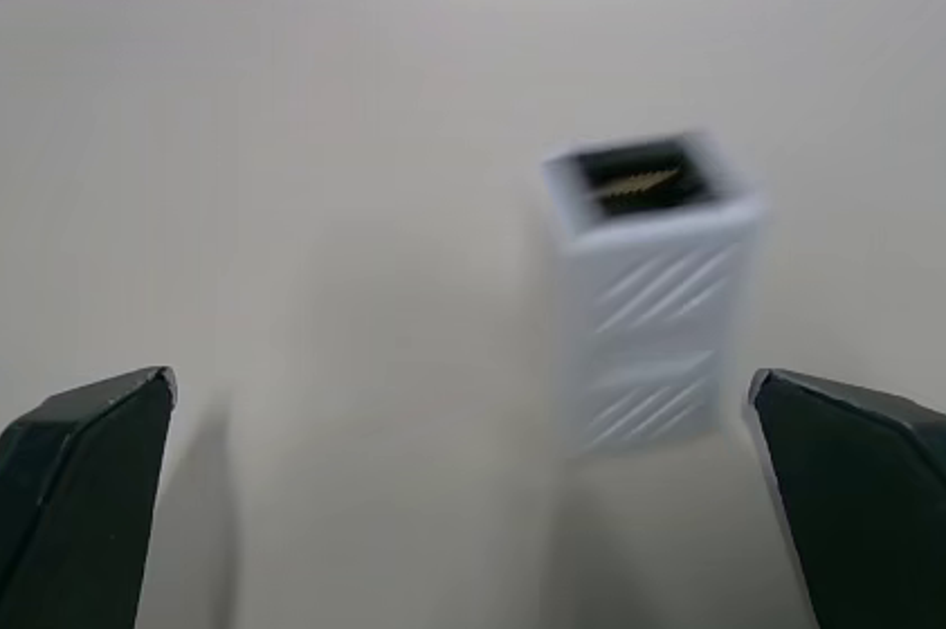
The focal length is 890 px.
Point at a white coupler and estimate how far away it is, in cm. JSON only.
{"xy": [650, 293], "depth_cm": 9.9}
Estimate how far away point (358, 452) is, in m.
0.12
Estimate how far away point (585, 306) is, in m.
0.10
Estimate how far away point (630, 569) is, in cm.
10.0
